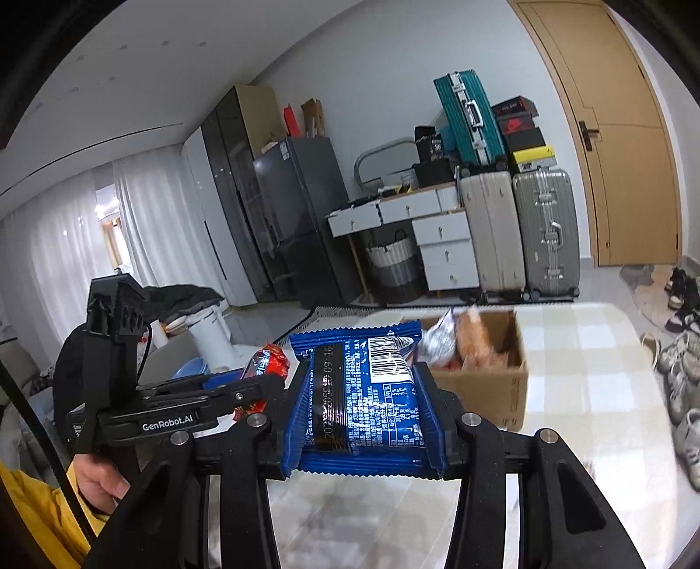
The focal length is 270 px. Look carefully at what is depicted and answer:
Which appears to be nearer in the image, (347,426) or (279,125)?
(347,426)

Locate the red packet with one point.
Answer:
(267, 363)

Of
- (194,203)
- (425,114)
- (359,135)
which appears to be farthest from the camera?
(194,203)

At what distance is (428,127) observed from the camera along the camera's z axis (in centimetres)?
138.2

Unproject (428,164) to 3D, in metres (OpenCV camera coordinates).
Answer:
(0.400, -0.851, 1.454)

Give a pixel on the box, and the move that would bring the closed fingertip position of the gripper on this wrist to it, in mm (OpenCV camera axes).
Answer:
(495,385), offset (147, 55, 136)

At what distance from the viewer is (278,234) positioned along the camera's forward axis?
7.516 feet

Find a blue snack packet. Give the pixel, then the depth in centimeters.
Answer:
(363, 394), 10.0 centimeters

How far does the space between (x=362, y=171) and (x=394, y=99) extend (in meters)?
0.705

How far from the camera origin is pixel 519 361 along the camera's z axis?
27.6cm

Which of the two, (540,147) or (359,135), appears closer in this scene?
(540,147)

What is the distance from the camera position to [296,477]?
12.43 inches

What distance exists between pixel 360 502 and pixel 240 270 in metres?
3.139

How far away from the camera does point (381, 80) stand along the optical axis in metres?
1.658

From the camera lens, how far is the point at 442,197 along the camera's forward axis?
58.31 inches

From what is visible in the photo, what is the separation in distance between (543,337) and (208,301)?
1862mm

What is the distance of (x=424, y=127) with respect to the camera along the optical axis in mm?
1383

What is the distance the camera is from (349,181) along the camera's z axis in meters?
2.234

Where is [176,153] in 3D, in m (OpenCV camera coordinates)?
(-2.582, -2.086, 2.626)

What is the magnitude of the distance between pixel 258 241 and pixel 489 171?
221.1 cm
